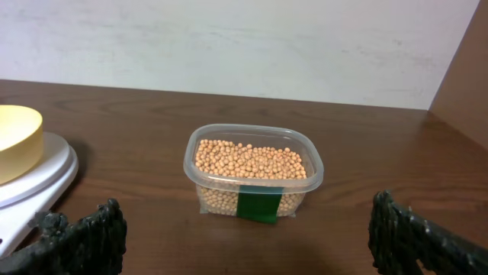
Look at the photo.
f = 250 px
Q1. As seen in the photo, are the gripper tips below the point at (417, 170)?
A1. yes

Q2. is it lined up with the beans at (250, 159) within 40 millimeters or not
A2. no

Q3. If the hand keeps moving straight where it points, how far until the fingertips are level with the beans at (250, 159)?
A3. 21 centimeters

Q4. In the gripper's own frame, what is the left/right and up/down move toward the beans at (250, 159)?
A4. 1 centimeter right, then 9 centimeters down

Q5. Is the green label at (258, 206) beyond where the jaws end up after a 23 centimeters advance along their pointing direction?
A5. no

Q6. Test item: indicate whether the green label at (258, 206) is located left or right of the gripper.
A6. right

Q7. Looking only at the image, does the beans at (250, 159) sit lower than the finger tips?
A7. no

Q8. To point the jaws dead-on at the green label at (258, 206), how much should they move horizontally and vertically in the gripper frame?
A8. 2 centimeters right, then 12 centimeters down

